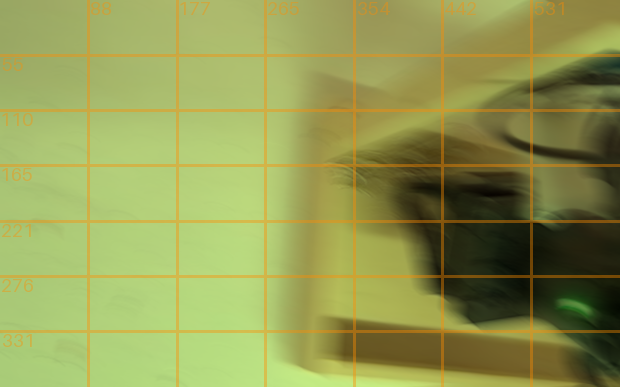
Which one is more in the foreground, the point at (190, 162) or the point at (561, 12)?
the point at (561, 12)
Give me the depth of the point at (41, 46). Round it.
11 in
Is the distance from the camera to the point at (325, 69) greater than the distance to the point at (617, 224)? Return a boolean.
true
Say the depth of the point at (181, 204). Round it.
12 in
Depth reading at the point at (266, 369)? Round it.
13 in
